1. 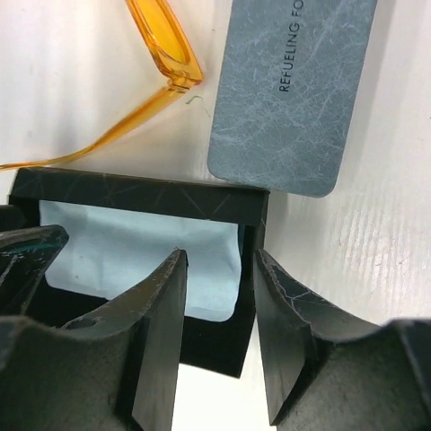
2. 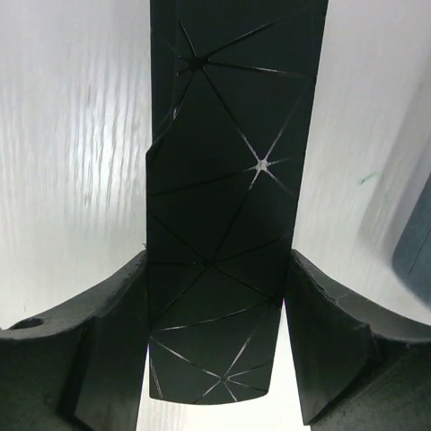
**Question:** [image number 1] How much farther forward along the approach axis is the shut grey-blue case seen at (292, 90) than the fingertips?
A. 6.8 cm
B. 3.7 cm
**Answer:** A

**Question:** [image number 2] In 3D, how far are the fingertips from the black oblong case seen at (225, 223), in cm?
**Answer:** 3.3 cm

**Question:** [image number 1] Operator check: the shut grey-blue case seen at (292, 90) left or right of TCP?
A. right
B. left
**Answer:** A

